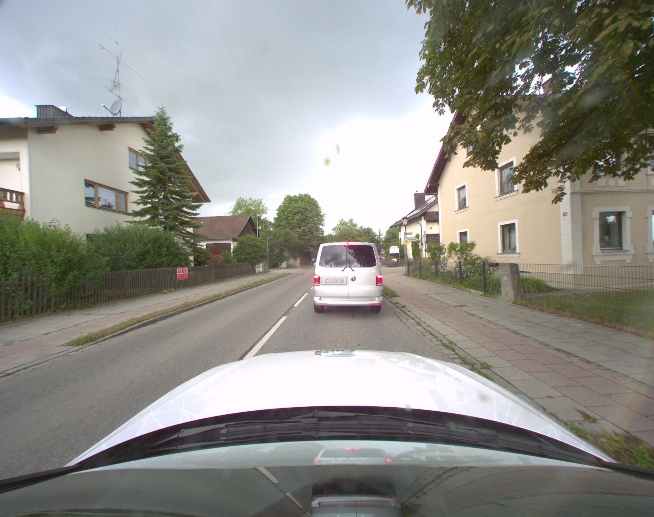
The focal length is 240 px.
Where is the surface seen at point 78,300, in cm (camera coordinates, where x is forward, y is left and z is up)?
(730, 755, -128)

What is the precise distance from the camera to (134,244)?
36.0ft

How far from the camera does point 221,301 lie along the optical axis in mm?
9071

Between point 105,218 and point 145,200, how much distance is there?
227 centimetres

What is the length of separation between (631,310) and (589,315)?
1160 millimetres

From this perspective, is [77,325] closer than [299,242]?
Yes

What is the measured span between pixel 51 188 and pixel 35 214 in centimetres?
135

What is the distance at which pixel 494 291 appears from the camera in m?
8.38

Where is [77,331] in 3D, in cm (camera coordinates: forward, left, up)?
(527, 548, -158)

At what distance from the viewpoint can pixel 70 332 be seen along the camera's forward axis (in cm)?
522

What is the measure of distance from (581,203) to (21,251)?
57.9 feet

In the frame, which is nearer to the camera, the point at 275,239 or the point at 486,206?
the point at 486,206

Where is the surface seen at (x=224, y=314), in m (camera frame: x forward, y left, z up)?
(6.76, 2.95, -1.57)

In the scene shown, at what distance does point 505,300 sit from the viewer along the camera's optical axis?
23.9 feet

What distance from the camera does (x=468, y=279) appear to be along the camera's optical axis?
9.86m

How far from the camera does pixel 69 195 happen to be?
11294 millimetres

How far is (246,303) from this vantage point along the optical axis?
329 inches

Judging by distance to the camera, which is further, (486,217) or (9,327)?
(486,217)

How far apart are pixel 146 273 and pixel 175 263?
2244 mm

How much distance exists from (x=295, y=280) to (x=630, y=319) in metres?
15.0

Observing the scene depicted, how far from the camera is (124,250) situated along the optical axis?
10.8 meters

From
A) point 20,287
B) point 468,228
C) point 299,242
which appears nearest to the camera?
point 20,287

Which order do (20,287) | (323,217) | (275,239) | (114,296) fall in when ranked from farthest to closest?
(323,217) > (275,239) > (114,296) > (20,287)
